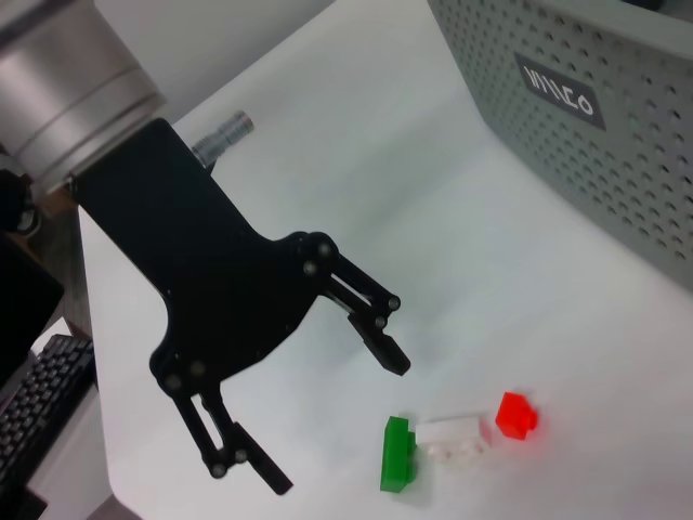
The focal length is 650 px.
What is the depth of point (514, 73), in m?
0.301
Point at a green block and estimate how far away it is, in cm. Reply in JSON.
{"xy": [397, 453], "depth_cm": 30.8}
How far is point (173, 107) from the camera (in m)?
0.718
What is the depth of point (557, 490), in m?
0.277
